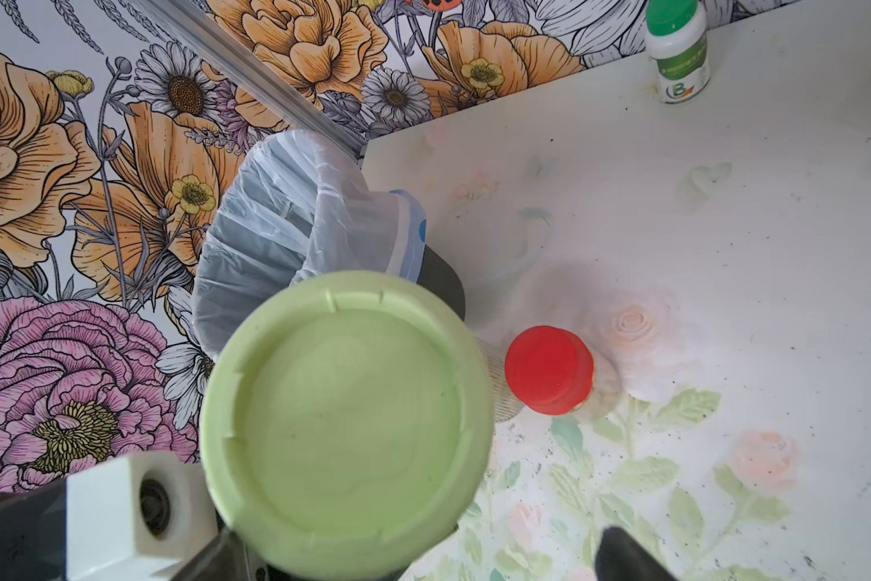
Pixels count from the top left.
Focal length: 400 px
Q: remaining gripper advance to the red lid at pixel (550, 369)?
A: around 0.216 meters
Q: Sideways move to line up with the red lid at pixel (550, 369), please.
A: right 0.107 meters
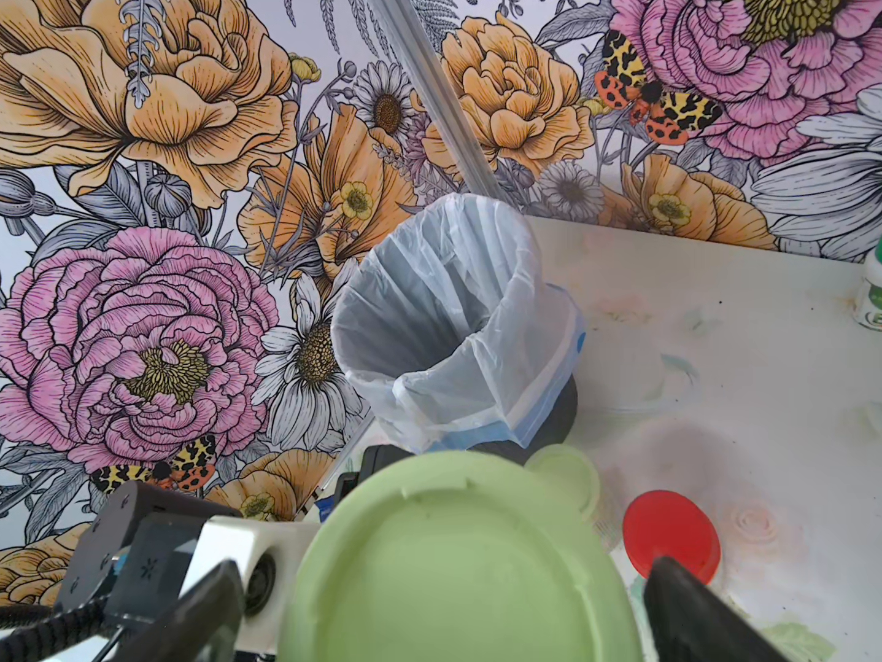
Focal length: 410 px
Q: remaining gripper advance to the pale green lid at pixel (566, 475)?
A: around 0.237 meters
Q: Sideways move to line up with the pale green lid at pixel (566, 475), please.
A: right 0.115 meters
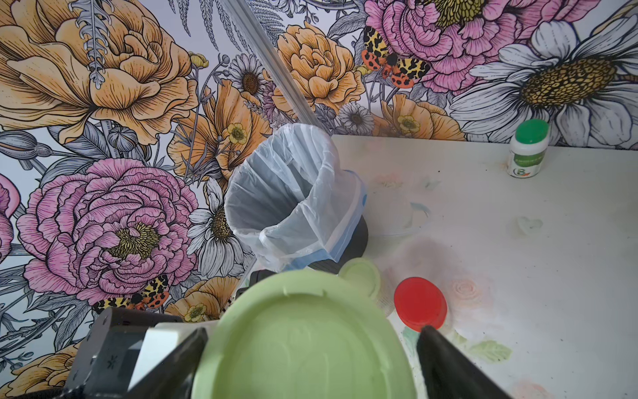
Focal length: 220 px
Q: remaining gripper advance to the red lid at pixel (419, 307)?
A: around 0.167 meters
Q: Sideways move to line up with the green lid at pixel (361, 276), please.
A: right 0.080 meters
